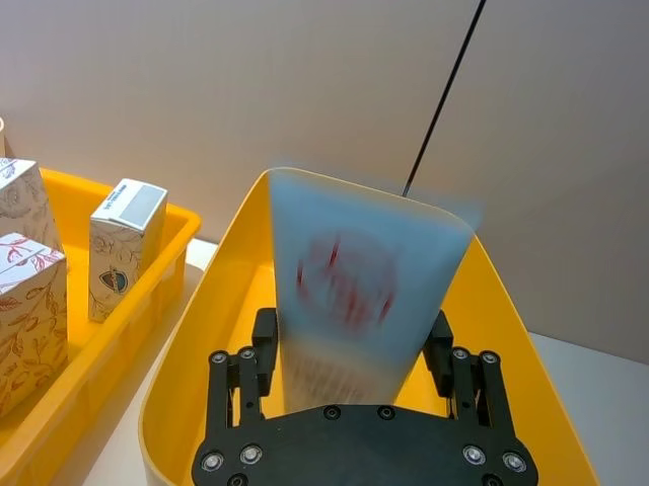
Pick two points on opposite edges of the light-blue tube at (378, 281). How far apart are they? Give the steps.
Actual span ≈ 6.8 cm
Endpoints: (276, 290), (453, 276)
Span in pixels = √((453 − 276)² + (290 − 276)²) = 178 px
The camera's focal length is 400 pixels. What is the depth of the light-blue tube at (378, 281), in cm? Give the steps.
Depth = focal length × actual span ÷ span in pixels = 400 × 6.8 ÷ 178 = 15.3 cm
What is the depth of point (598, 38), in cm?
30.9
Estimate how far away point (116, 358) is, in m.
0.257
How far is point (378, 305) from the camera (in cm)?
14.5
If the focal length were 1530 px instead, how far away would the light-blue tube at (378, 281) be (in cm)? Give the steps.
Depth = focal length × actual span ÷ span in pixels = 1530 × 6.8 ÷ 178 = 58.4 cm
